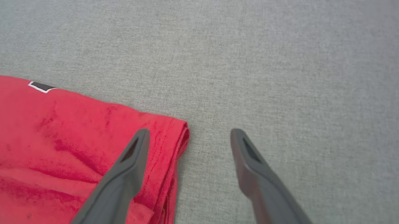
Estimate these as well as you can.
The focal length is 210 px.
How far does the point at (6, 40) lie from the point of view of this shot, in cm? Use a full sentence. Answer: The depth of the point at (6, 40) is 26.3 cm.
the depth at the garment at (24, 150), in cm? Use a full sentence. Answer: The depth of the garment at (24, 150) is 17.9 cm.
Find the distance between the point at (363, 143) and the camera. Measure in cm. Use a full sentence. Answer: The point at (363, 143) appears at a camera distance of 16.9 cm.
What is the distance between the garment at (24, 150) and the point at (338, 119), measured point to point, in cm? Use a full sentence. Answer: The segment joining the garment at (24, 150) and the point at (338, 119) has a length of 28.5 cm.
Estimate the true distance between the point at (6, 40) and the point at (363, 143). Measure in cm. Use a full sentence. Answer: The point at (363, 143) lies at a distance from the point at (6, 40) of about 42.9 cm.
